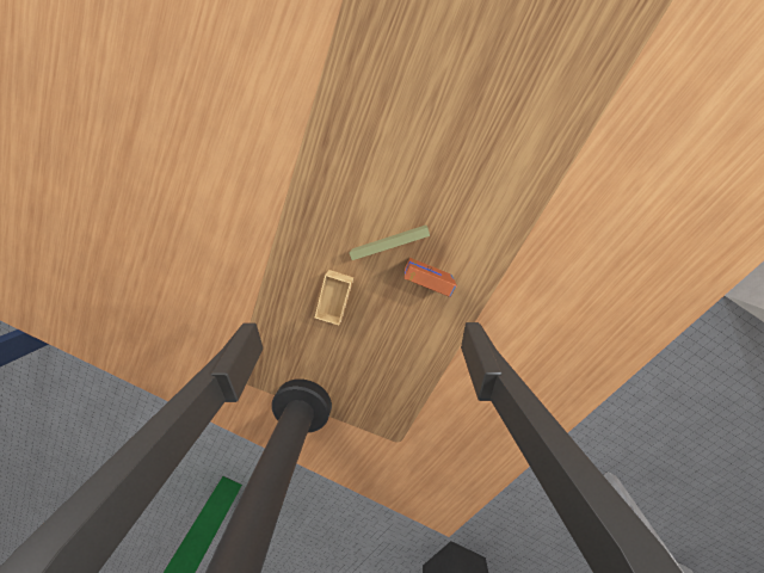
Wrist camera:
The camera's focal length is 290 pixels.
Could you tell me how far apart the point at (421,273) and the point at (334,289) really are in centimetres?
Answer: Approximately 12.4 centimetres
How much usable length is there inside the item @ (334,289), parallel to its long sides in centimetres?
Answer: Approximately 6.0 centimetres
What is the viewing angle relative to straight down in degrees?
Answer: Approximately 21 deg
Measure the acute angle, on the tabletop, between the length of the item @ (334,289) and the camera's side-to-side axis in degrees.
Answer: Approximately 73 deg
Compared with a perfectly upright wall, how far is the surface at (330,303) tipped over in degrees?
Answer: Approximately 89 deg
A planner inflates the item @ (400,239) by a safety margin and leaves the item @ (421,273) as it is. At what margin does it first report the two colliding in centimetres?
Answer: Approximately 2.2 centimetres
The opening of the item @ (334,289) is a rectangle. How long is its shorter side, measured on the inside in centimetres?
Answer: Approximately 3.1 centimetres
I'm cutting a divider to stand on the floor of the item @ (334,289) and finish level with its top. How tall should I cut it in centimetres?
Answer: Approximately 1.8 centimetres
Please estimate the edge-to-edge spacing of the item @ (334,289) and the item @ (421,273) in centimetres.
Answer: Approximately 6.7 centimetres
